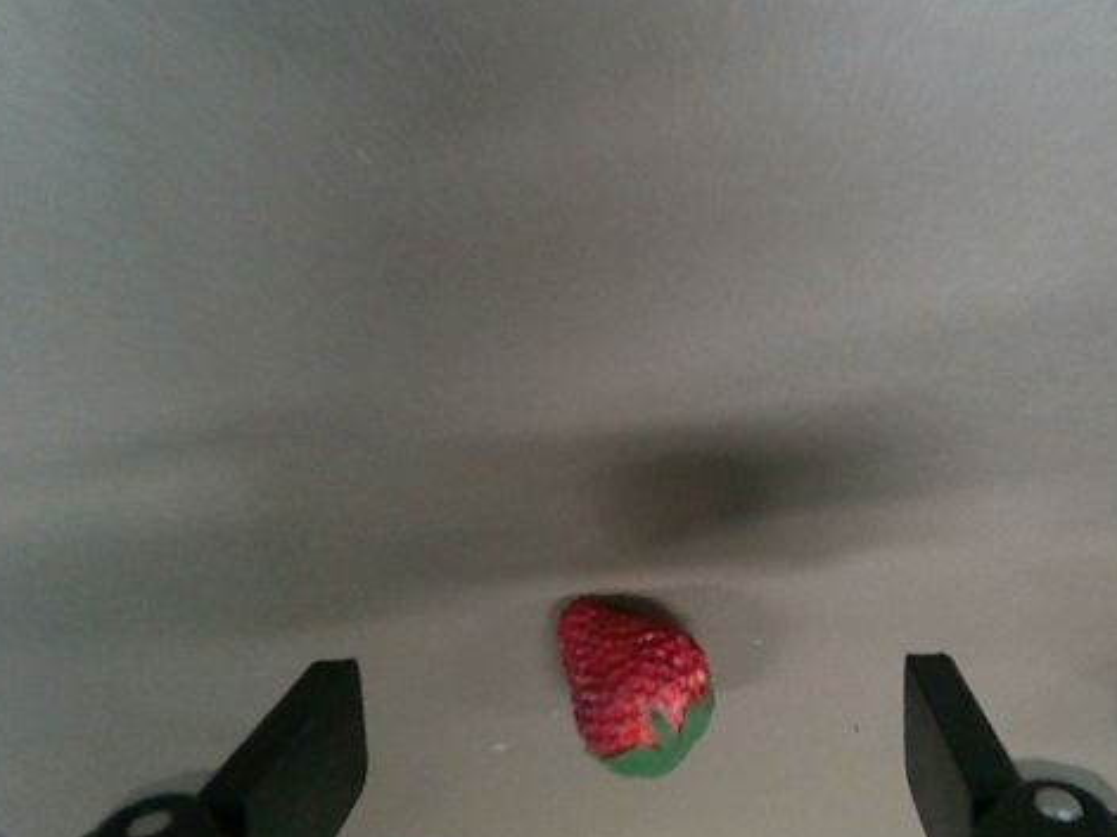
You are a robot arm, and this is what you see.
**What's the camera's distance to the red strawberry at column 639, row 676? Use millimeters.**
188 mm, roughly.

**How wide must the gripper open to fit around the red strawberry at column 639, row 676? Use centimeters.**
Looks like 2.9 cm.

